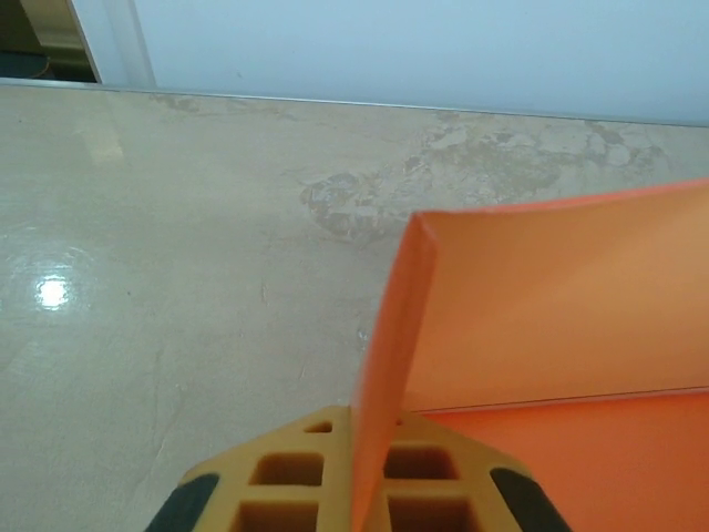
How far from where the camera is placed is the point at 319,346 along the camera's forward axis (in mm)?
275

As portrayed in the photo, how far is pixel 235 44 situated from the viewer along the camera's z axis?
1.572ft

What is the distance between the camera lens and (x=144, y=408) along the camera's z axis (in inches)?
9.46

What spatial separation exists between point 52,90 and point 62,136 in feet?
0.27

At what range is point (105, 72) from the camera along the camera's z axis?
0.50m

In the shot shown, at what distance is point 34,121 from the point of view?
39.1cm

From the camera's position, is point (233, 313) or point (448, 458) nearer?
point (448, 458)

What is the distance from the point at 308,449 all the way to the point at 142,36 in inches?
21.26

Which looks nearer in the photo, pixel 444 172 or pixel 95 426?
pixel 95 426

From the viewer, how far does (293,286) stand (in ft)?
0.99

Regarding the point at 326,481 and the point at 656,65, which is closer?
the point at 326,481

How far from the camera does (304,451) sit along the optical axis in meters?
0.07

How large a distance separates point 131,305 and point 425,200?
24.1 centimetres

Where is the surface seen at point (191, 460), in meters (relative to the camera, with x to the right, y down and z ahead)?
(-0.084, 0.104, 0.226)

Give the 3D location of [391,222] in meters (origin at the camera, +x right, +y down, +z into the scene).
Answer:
(0.034, -0.033, 0.351)

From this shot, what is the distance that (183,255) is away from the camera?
0.31 meters

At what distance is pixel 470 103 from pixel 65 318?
488 millimetres
